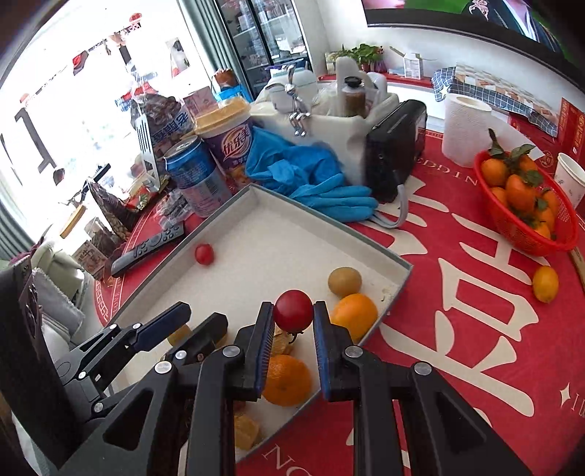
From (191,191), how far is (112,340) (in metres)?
0.20

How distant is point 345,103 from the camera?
18.4cm

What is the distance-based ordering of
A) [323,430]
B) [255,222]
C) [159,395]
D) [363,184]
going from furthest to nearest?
[255,222] → [363,184] → [323,430] → [159,395]

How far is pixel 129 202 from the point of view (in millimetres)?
392

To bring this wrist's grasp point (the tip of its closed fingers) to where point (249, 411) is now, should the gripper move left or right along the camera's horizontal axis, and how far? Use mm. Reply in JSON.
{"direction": "left", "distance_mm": 37}

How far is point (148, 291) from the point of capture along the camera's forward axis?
22.1 cm

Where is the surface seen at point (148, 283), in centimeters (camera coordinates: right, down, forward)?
(-16.7, 3.7, 21.8)

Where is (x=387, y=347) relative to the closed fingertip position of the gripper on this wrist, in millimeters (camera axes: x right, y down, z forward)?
(70, 38, 23)

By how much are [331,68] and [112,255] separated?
194.5cm

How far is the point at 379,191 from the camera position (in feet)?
0.76

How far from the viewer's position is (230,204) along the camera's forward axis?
255mm

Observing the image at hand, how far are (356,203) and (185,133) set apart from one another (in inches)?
15.09

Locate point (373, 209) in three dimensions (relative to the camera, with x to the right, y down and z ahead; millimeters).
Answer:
(82, -43, 224)

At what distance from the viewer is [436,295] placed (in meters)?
0.17

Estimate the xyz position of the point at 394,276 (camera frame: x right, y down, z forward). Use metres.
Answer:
(0.083, 0.022, 0.174)

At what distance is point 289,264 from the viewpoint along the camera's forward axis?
21.9 cm

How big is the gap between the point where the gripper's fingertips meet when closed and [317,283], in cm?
7.3

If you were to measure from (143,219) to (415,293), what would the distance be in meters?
0.47

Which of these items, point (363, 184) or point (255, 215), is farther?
point (255, 215)

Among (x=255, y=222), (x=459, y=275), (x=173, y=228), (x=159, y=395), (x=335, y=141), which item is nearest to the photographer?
(x=159, y=395)

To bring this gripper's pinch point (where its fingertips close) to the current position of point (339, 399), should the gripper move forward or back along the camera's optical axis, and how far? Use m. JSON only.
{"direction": "back", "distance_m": 0.066}

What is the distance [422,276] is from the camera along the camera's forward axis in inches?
7.06

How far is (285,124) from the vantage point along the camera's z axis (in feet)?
0.79

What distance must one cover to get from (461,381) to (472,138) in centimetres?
29.6

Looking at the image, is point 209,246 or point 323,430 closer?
point 323,430

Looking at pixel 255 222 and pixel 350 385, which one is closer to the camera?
pixel 350 385

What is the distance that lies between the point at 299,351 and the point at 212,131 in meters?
0.26
